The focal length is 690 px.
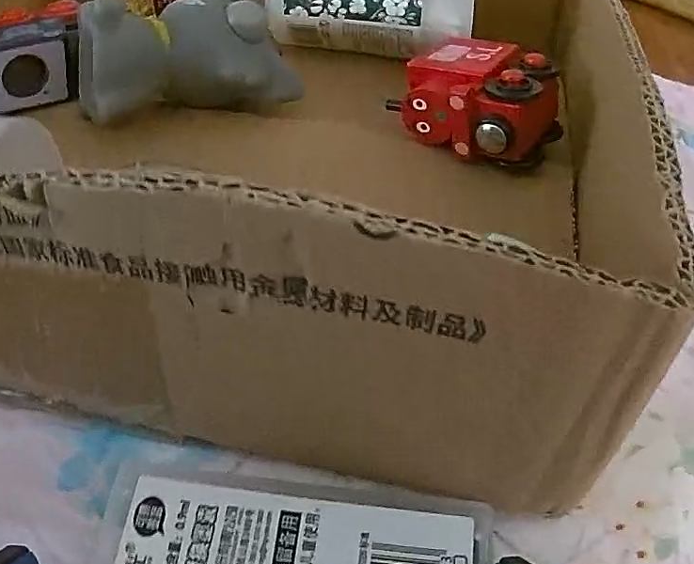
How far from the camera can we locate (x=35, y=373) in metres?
0.154

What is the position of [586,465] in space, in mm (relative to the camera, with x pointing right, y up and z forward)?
(51, -36, 137)

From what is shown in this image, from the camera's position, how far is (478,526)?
15.4 cm

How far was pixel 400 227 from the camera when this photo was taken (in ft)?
0.351

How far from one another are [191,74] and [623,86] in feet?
0.444

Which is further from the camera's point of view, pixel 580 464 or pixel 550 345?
pixel 580 464

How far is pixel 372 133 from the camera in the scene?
237 mm

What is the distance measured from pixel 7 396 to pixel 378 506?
0.099m

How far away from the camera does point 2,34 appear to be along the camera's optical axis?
22.7 cm

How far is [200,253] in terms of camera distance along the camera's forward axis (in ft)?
0.384

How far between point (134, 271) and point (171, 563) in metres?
0.062

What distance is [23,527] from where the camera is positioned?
5.67 inches

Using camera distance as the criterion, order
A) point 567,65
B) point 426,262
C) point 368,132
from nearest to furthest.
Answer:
point 426,262
point 368,132
point 567,65

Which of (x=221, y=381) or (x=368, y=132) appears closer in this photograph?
(x=221, y=381)

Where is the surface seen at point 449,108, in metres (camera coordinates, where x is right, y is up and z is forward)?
(0.033, 0.056, 0.217)

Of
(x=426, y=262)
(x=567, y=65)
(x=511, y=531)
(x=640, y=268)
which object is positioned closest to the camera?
(x=426, y=262)

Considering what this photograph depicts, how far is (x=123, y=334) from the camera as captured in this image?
0.137 meters

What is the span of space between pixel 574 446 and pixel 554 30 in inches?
9.49

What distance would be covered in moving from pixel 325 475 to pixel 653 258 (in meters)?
0.088

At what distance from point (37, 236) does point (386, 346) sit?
0.222 feet

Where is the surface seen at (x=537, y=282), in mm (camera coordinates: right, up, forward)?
(30, 1, 106)

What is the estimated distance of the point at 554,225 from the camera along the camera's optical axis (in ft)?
0.690

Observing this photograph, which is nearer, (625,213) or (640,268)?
(640,268)
